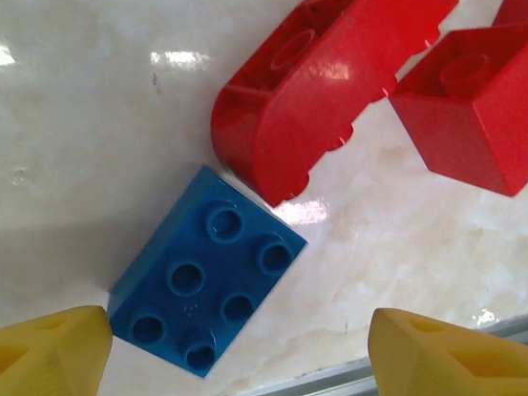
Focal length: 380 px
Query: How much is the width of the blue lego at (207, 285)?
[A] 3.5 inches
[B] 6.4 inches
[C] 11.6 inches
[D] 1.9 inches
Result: D
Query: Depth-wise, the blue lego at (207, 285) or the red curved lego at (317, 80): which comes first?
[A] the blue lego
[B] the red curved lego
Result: B
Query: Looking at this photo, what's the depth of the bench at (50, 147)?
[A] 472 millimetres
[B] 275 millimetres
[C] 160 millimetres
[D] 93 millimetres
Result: D
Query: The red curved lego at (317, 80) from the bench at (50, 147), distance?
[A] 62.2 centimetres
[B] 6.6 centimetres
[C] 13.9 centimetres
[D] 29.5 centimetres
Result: B
